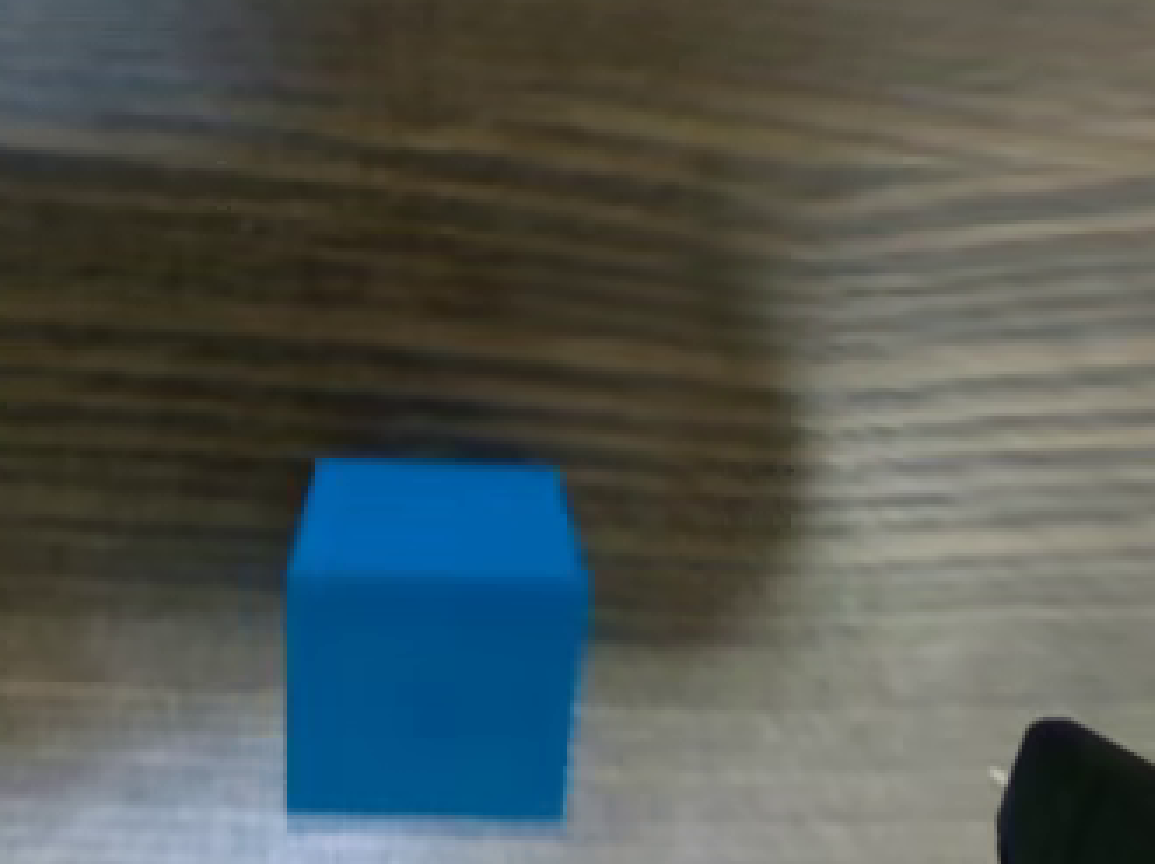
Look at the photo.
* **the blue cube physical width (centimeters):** 2.5
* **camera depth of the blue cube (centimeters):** 9.8
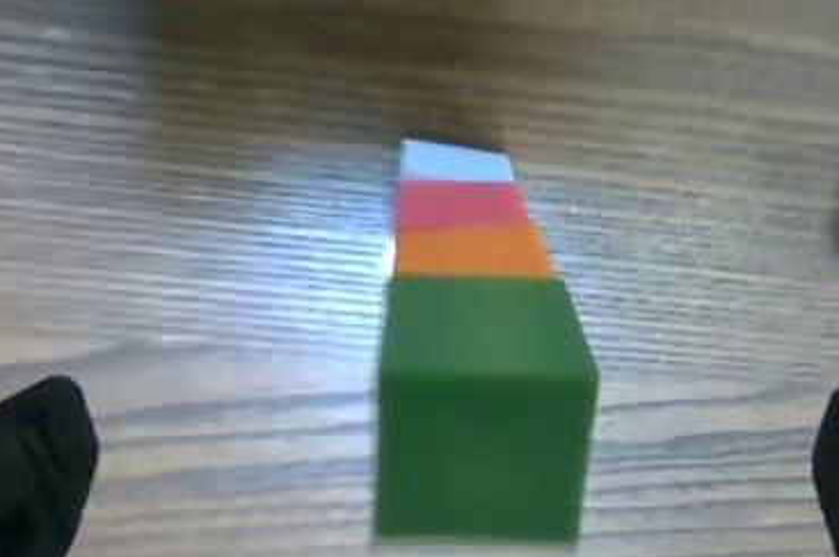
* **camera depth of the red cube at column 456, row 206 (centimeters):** 14.4
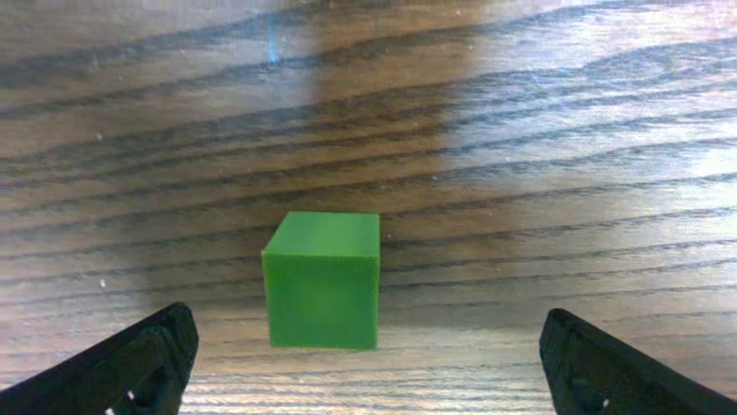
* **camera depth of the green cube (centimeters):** 8.4
